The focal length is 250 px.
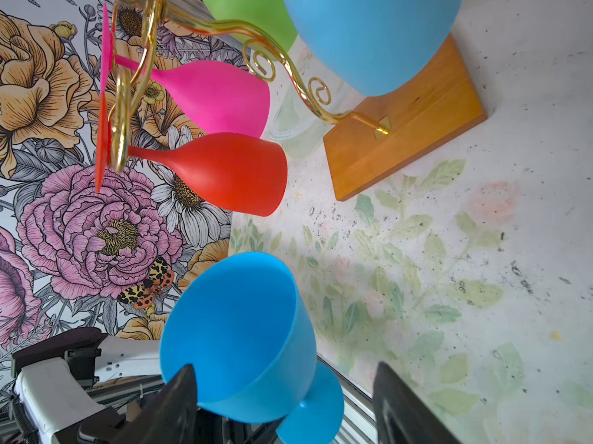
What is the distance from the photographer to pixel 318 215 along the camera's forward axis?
0.489 meters

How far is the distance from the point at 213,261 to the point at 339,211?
0.539 meters

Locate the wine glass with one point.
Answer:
(243,334)

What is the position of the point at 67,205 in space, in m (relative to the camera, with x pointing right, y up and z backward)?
(-0.555, 0.038, -0.576)

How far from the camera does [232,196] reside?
0.257 m

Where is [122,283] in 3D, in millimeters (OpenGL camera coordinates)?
(-489, -163, -667)

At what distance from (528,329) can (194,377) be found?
12.46 inches

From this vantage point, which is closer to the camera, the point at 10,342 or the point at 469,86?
the point at 469,86

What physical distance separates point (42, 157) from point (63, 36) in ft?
0.839

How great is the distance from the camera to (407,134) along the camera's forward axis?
34.3cm

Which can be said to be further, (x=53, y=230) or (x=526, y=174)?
(x=53, y=230)

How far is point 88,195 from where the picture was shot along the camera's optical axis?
0.600 m

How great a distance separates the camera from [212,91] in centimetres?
27.8

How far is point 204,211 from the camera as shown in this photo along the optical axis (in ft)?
2.582

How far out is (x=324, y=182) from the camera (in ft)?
1.586

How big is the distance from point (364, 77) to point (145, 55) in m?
0.152

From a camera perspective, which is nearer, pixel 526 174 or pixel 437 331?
pixel 526 174

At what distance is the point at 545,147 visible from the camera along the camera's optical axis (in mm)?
258
